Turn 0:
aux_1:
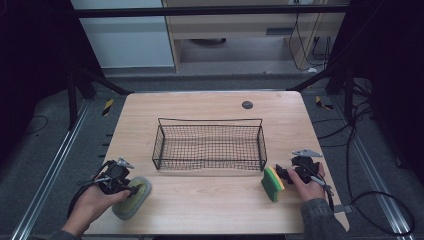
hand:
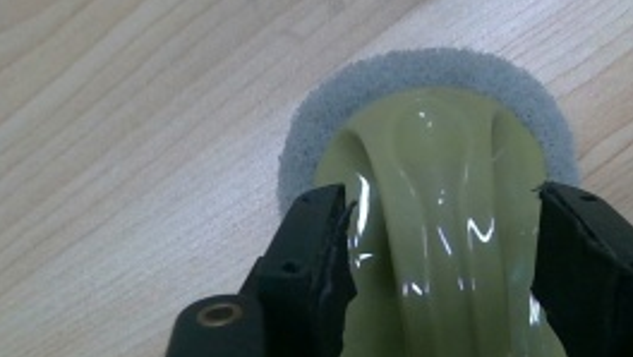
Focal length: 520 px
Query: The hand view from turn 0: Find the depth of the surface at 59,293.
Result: 0.173 metres.
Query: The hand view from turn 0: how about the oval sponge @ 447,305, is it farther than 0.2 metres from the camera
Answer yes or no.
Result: No.
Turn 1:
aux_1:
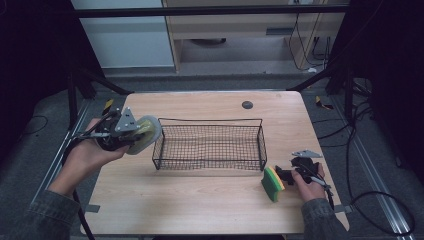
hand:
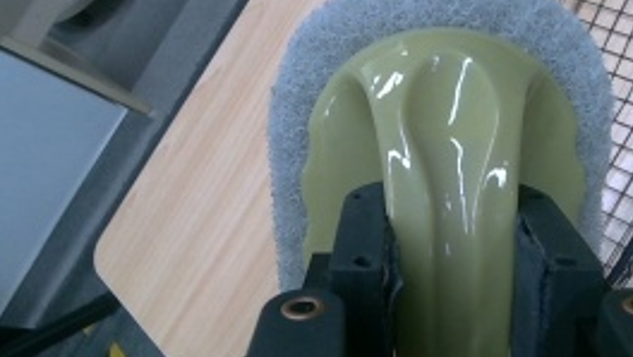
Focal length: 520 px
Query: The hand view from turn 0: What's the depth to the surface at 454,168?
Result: 0.118 metres.
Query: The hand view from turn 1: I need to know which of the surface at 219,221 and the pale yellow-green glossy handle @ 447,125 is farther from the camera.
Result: The surface at 219,221.
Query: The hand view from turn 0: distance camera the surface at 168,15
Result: 0.175 metres.
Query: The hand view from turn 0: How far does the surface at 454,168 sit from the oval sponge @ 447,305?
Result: 0.031 metres.
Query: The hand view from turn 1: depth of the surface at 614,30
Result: 0.301 metres.
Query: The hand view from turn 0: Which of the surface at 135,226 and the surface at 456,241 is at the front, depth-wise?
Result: The surface at 456,241.
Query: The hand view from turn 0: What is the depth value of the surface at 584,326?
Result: 0.076 metres.
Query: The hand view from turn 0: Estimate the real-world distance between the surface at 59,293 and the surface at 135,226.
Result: 0.032 metres.
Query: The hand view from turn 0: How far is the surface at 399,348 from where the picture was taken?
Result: 0.117 metres.
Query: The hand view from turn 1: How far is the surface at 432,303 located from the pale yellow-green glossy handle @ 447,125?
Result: 0.031 metres.
